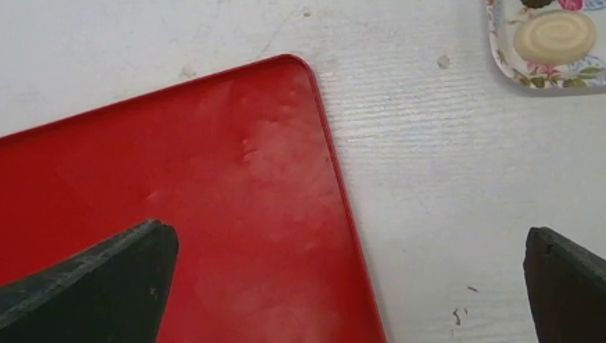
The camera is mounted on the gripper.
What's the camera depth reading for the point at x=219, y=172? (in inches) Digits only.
12.8
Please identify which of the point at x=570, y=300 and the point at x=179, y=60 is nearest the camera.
point at x=570, y=300
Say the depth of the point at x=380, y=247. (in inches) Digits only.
12.2
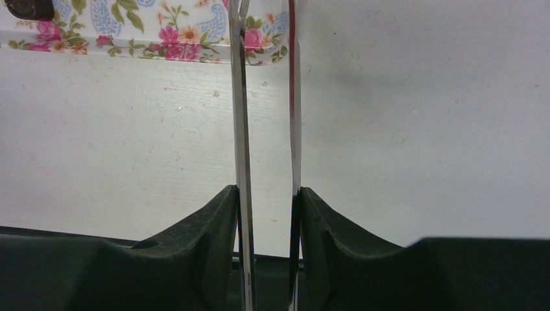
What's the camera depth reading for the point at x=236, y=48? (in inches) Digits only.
9.0
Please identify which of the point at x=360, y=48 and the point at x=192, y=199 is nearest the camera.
point at x=360, y=48
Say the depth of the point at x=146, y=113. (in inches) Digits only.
10.1
